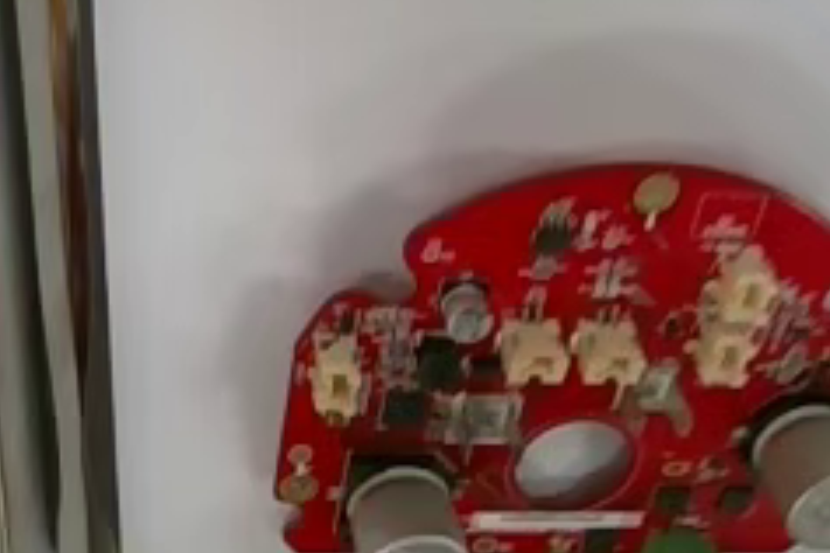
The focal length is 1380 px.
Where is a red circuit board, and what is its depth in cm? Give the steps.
Position in the image: (677, 313)
Edges: (281, 503), (829, 300)
Span in pixels = √((829 − 281)² + (503 − 300)²) = 584 px
Real span ≈ 8.6 cm
Distance = focal length × real span / span in pixels = 1380 × 8.6 / 584 = 20.3 cm
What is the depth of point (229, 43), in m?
0.188
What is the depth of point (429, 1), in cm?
18.9
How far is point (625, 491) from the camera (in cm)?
21.6
